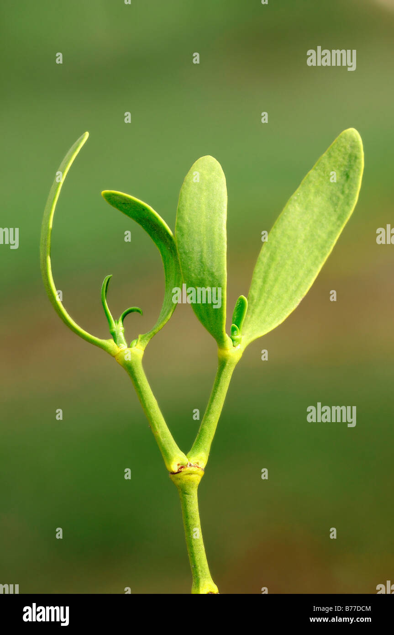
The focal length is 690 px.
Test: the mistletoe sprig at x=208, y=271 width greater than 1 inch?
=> Yes
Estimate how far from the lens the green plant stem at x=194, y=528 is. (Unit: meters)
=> 0.148 meters
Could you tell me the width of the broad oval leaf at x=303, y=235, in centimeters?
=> 1.4 centimeters
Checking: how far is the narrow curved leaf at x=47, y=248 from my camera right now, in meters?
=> 0.148 meters
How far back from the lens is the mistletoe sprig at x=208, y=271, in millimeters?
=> 146 millimeters
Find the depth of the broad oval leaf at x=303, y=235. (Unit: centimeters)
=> 16.1 centimeters
